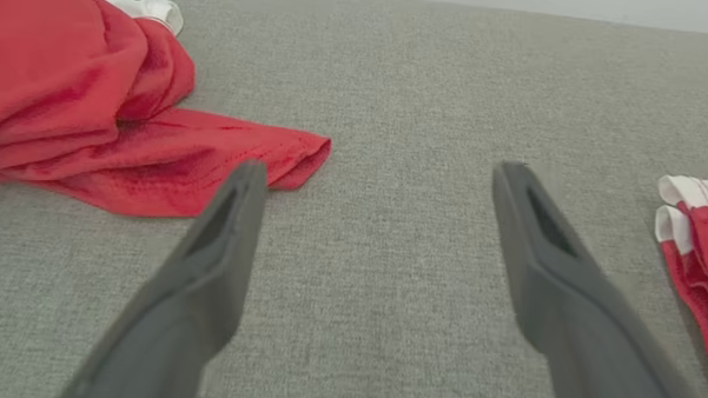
1. Is pixel (590, 393) in front of pixel (17, 150), as seen from the camera? (Y/N)
Y.
2. Is pixel (577, 329) in front of pixel (375, 210), as seen from the camera? (Y/N)
Y.
3. Is pixel (57, 360) in front of pixel (455, 38), as seen from the camera? (Y/N)
Y.
4. Could you estimate how far pixel (197, 186) is from the camera? Tell me briefly.
The depth is 238 mm.
5. Using depth, how far is pixel (577, 329) from pixel (197, 186)? Tell me briefly.
My estimate is 188 mm.
